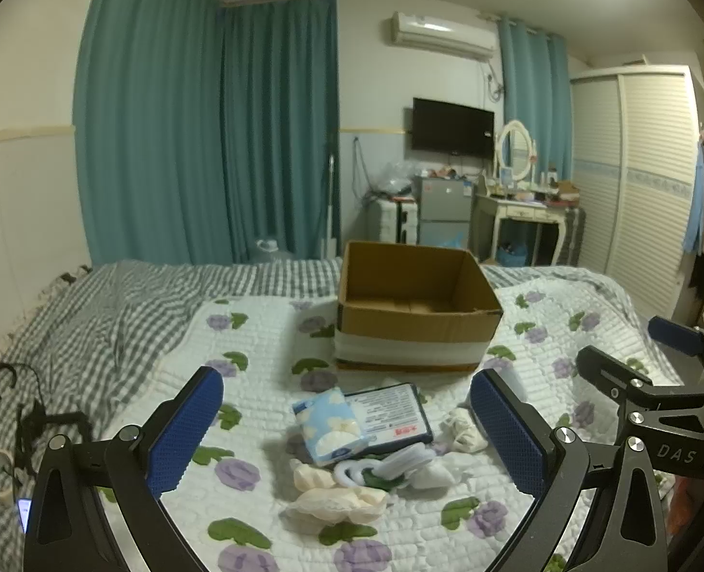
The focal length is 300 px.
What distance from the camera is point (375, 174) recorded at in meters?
2.166

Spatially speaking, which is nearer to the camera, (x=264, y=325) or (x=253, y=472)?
(x=253, y=472)

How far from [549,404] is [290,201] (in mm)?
2210

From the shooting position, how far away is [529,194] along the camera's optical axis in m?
1.986

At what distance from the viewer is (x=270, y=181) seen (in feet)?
7.117

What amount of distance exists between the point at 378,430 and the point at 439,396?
5.25 inches

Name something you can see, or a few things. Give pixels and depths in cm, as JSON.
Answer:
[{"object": "dark flat packet", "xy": [391, 418], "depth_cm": 26.9}, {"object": "grey checked blanket", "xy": [107, 319], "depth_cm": 42.0}, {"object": "cream frilled cloth", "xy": [338, 502], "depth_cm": 18.1}, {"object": "blue cloud-print tissue pack", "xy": [331, 425], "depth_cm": 24.7}]

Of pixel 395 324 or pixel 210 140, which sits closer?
pixel 395 324

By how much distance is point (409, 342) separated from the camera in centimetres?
36.1

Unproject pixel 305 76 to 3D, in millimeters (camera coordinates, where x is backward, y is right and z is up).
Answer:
(-1875, -348, 1629)

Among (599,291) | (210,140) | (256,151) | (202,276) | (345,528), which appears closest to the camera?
(345,528)

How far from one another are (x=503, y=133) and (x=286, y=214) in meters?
1.930

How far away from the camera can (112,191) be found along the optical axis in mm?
825

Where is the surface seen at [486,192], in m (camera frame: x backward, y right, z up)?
(-2.065, 1.047, 0.723)

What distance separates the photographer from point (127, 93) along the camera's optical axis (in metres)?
0.769

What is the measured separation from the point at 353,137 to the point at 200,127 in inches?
44.23

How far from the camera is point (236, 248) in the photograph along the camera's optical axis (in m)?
2.288

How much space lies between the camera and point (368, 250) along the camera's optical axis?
1.630ft
